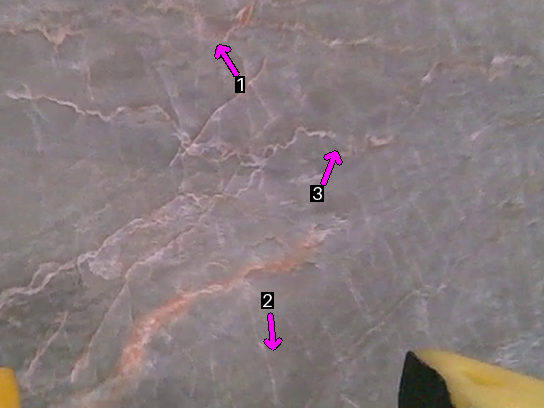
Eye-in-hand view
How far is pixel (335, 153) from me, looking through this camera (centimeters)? Roughly 21.7 cm
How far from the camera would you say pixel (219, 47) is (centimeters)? Roughly 18.8 cm
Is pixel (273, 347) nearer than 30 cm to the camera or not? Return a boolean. True
